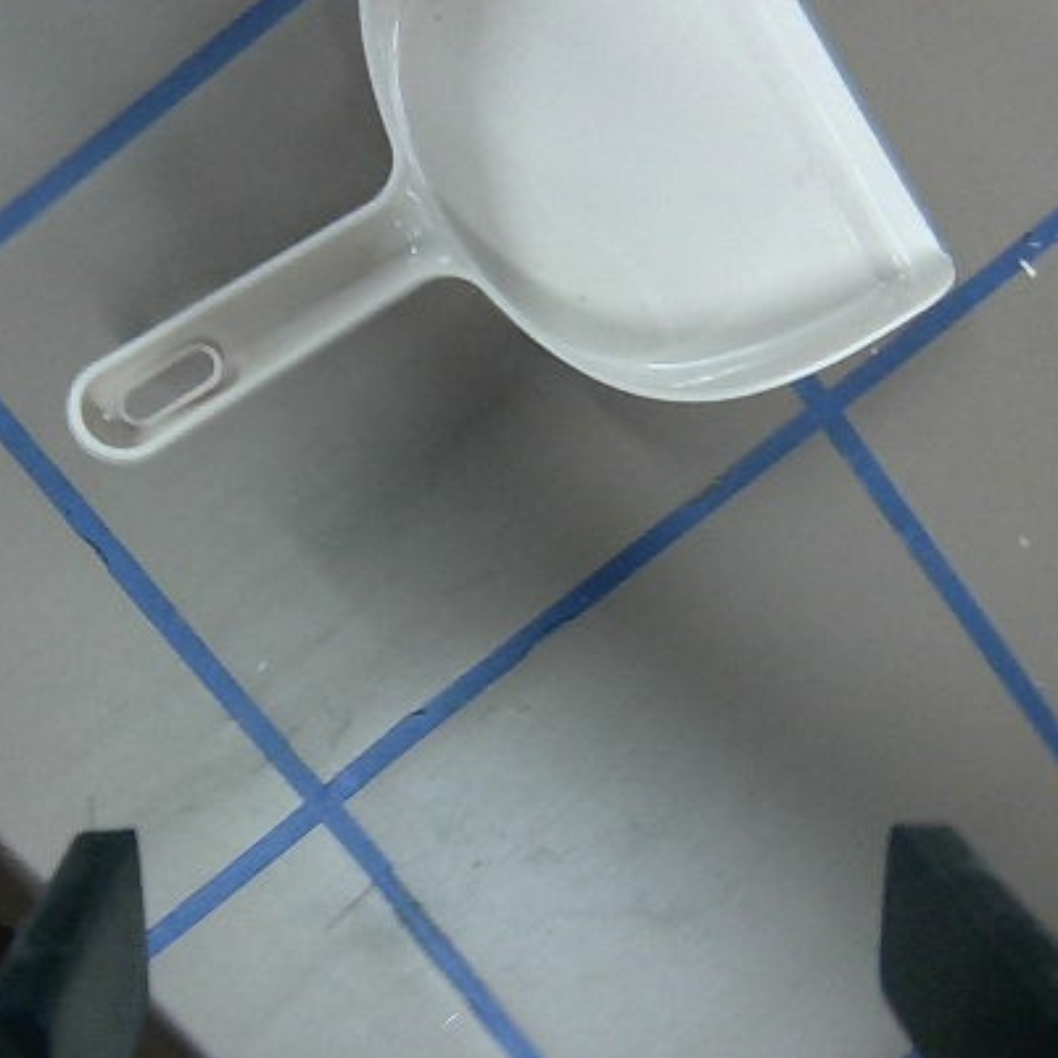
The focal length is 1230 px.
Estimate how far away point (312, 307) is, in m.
0.436
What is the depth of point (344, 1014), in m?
0.485
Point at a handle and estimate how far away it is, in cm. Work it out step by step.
Pixel: (265, 323)
Edge pixels: (75, 437), (428, 221)
Size in pixels = sqrt((428 - 75)**2 + (437 - 221)**2) = 414 px
Physical size ~ 14.1 cm
Distance from the camera = focal length * physical size / size in pixels = 1230 * 14.1 / 414 = 41.9 cm
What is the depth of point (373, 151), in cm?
44.3
